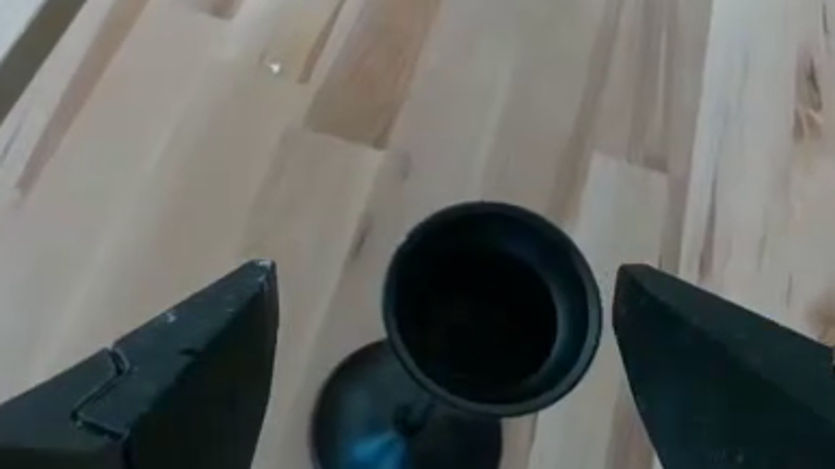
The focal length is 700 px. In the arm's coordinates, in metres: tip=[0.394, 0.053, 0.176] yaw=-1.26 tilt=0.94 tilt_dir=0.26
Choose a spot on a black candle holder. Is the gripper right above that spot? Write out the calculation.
Black candle holder: pixel (487, 310)
Where the gripper would land: (441, 331)
Gap right in the image ≈ 0.008 m
Gap up in the image ≈ 0.004 m
Image right, in the arm's axes = (cos(yaw), sin(yaw)) = (cos(-1.26), sin(-1.26)) = (0.306, -0.952)
Image up, in the arm's axes = (-sin(yaw), cos(yaw)) = (0.952, 0.306)
Move = gap right × image right + gap up × image up = 0.008 × (0.306, -0.952) + 0.004 × (0.952, 0.306) = (0.006, -0.006) m
New position = tip + move = (0.394, 0.053) + (0.006, -0.006) = (0.400, 0.047) m
Distance to move = √(0.006² + (-0.006)²) = 0.008 m
Lined up (within 0.02 m)? 0.008 < 0.02, so yes
